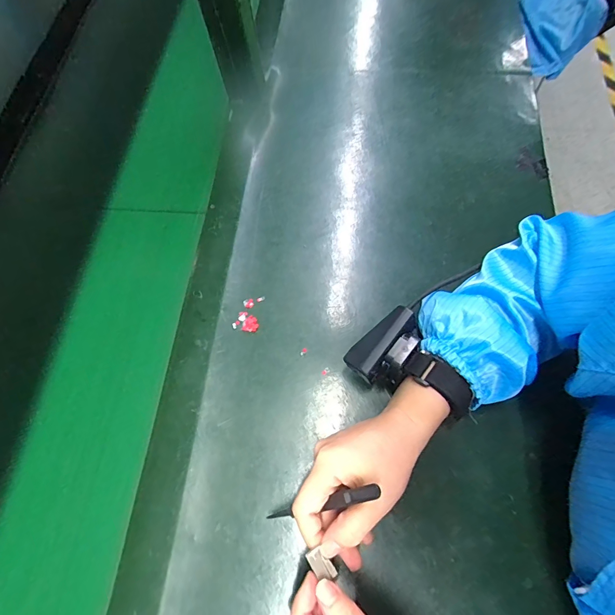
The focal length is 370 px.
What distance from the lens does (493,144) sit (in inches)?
18.16

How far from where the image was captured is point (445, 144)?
0.457 metres

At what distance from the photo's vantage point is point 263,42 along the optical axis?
54.9 cm

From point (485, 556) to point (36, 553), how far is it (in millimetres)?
375

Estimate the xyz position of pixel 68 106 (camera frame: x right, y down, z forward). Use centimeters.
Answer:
(-36.4, -30.7, 56.6)

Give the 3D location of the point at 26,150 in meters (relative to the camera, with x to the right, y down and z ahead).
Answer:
(-0.391, -0.218, 0.517)

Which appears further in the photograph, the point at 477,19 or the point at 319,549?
the point at 477,19

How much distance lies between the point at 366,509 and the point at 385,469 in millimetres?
29

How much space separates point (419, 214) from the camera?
0.421m

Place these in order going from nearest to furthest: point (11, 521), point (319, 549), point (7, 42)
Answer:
point (319, 549) < point (11, 521) < point (7, 42)

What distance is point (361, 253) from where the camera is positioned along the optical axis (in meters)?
0.399

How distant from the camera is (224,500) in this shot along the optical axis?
1.046ft

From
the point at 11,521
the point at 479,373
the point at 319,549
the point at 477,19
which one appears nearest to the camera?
the point at 319,549

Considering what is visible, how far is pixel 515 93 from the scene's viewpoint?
0.486 meters

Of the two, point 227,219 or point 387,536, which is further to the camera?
point 227,219

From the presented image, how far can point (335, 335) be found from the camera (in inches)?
14.57

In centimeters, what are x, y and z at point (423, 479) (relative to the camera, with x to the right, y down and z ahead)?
(9.9, 14.8, 31.9)

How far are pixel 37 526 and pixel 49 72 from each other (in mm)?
623

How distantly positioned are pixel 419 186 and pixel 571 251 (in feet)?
0.650

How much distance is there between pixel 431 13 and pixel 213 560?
747 millimetres

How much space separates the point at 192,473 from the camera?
0.326 metres

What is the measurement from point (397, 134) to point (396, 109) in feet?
0.156

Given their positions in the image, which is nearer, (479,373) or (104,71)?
(479,373)
